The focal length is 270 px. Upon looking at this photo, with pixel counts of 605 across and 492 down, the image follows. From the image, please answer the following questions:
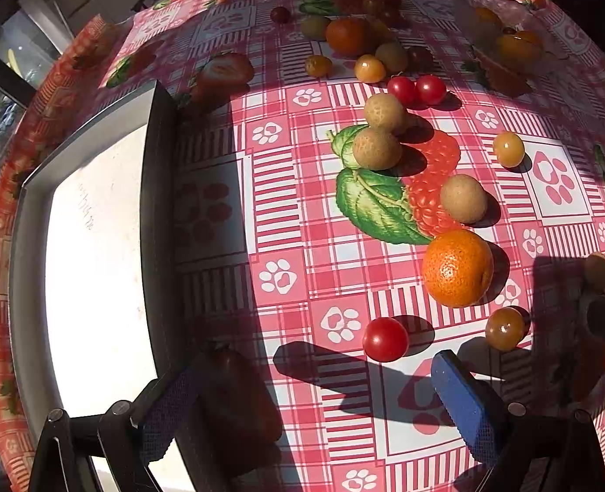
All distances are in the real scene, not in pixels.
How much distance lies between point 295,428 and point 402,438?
0.059m

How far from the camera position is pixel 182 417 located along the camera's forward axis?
3.04 inches

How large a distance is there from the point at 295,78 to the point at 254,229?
0.123 m

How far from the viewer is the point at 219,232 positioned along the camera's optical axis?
15.3 cm

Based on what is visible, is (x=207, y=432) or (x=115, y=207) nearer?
(x=207, y=432)

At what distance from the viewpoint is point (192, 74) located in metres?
0.201

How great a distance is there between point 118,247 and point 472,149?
24.8 cm

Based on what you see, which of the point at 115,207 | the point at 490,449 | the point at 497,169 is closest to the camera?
the point at 490,449

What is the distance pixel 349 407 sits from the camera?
11.9cm

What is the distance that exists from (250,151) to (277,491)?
0.693 ft

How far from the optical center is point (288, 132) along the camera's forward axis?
16.4 cm

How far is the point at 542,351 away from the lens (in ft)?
0.348

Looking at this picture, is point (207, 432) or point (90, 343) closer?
point (207, 432)

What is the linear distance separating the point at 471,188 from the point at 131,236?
0.206 meters

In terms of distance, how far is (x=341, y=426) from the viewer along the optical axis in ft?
0.384

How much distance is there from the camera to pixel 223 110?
17.8cm

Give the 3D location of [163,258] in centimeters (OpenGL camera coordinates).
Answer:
(-7.7, -0.5, -13.6)

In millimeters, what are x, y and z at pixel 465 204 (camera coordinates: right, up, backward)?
(80, 23, -116)

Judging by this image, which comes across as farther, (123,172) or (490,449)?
(123,172)

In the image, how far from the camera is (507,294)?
119 mm

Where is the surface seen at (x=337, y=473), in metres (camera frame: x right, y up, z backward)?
(0.018, -0.124, -0.109)

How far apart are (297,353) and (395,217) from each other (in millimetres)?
89

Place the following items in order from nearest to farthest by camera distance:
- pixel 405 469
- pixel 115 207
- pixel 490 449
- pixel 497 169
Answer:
pixel 490 449, pixel 405 469, pixel 497 169, pixel 115 207
